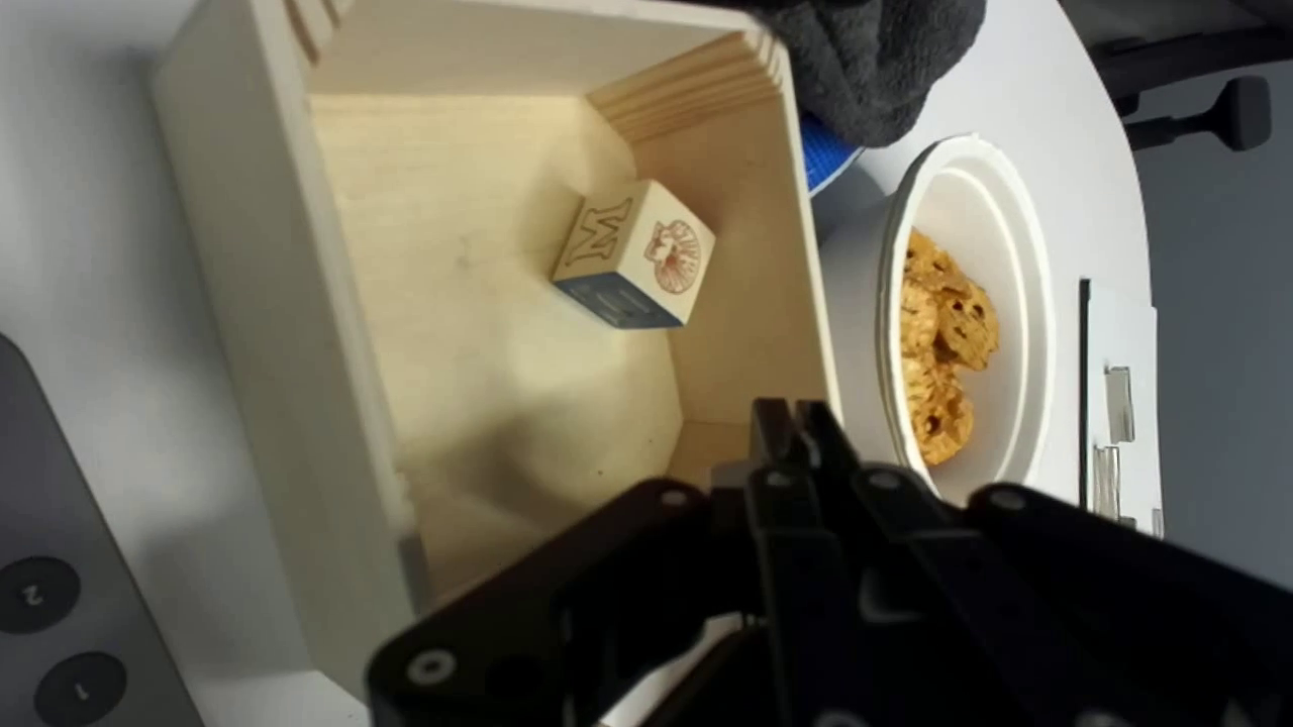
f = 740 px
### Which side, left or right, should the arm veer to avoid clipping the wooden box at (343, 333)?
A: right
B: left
A

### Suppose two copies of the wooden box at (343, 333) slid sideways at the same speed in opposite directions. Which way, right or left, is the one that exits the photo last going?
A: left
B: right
B

